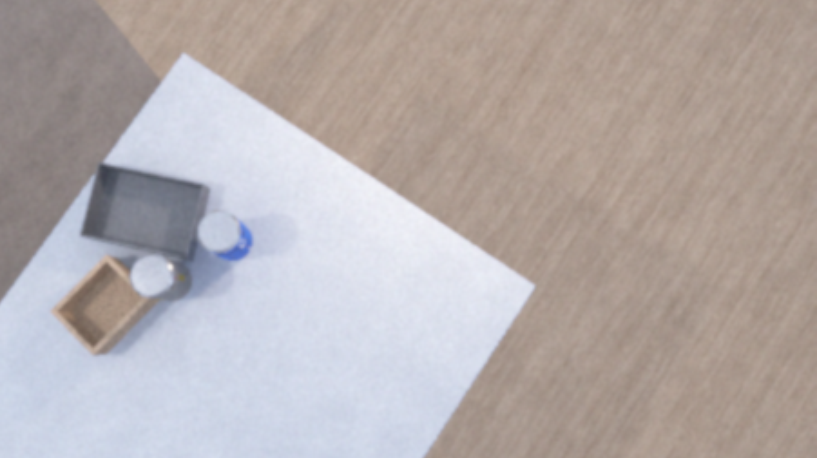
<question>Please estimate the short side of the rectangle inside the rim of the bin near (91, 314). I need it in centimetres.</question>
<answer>8</answer>
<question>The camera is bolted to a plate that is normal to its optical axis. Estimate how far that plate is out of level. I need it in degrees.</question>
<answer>9</answer>
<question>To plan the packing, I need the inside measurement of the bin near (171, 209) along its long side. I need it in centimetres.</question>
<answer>17</answer>
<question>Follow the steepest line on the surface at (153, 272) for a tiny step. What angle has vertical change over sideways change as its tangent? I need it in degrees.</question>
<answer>0</answer>
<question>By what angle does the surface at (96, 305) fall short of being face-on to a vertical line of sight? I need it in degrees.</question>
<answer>0</answer>
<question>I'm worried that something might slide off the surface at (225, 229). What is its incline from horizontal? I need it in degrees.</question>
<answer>1</answer>
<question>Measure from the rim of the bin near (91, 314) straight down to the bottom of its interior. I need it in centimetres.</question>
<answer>5</answer>
